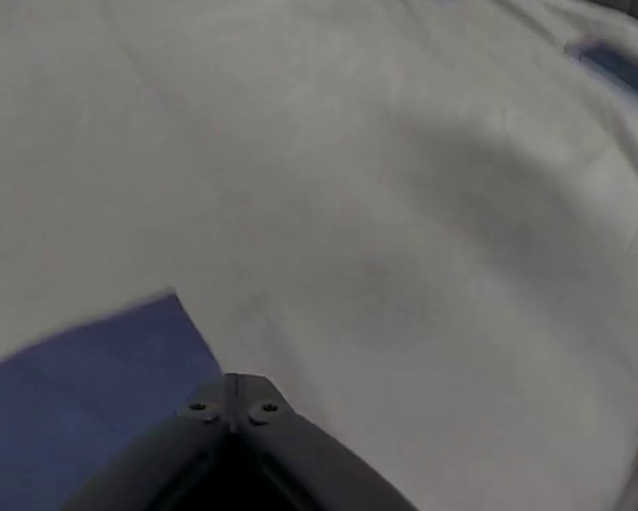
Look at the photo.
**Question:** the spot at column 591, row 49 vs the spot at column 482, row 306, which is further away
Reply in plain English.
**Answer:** The spot at column 591, row 49.

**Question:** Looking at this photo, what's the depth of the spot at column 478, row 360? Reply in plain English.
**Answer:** Around 8.4 inches.

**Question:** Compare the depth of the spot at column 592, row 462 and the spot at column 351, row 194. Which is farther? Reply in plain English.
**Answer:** the spot at column 351, row 194

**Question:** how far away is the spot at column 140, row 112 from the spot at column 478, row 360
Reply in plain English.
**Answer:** Around 11.4 inches, point to point.

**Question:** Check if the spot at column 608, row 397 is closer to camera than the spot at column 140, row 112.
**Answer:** yes

